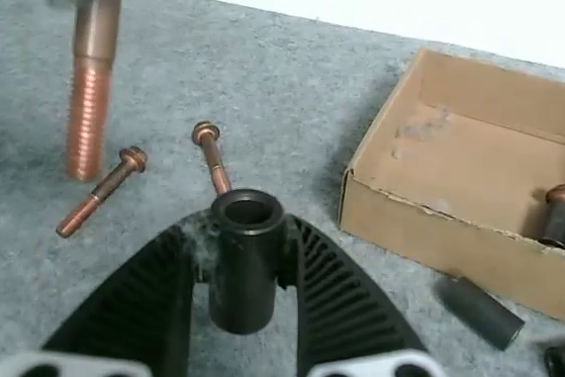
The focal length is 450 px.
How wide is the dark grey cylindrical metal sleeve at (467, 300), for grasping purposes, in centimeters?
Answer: 1.8cm
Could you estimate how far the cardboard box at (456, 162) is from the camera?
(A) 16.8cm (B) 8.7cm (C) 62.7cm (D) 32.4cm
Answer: (D)
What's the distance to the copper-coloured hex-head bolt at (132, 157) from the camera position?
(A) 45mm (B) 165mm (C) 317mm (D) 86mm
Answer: (C)
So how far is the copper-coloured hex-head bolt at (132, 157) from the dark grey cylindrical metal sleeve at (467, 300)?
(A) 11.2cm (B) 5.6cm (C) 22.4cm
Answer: (C)
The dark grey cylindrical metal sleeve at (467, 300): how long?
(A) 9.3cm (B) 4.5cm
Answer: (B)
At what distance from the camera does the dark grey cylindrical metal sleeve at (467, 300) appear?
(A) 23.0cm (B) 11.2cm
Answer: (A)
